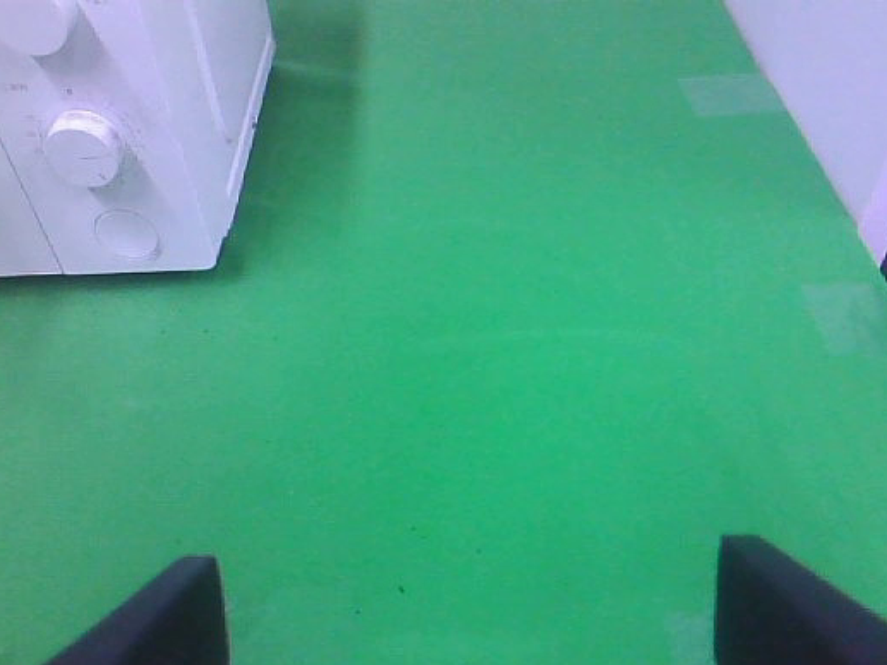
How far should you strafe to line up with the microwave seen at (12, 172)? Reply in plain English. The left/right displacement of the microwave seen at (12, 172) relative to the tool tip is 23.4 centimeters to the left.
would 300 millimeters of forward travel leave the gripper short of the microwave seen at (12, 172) Yes
